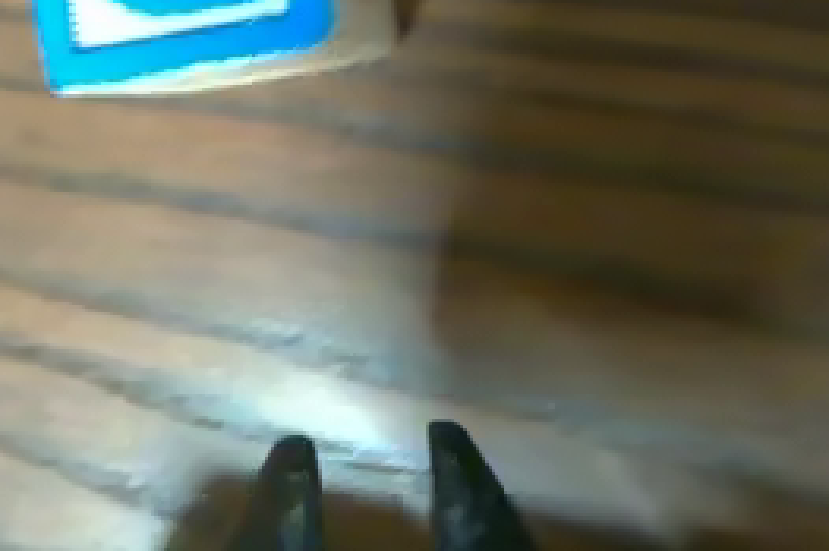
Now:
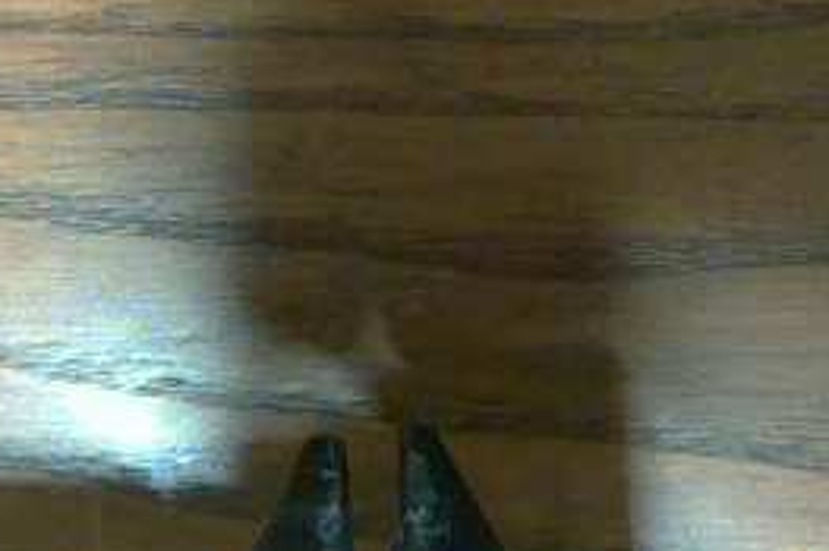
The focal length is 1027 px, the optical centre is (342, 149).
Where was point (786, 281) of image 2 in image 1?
out of view
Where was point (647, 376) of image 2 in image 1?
out of view
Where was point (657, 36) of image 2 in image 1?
out of view
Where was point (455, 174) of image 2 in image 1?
out of view
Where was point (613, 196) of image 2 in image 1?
out of view
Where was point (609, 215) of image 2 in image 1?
out of view
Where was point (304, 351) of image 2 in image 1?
out of view
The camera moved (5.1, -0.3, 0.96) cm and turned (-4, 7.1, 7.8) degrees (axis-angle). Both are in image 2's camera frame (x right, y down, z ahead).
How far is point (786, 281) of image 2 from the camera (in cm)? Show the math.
Match in image 1: out of view, so can't triangulate
Depth ≈ 10.6 cm
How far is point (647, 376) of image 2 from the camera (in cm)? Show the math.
Match in image 1: out of view, so can't triangulate
Depth ≈ 10.9 cm
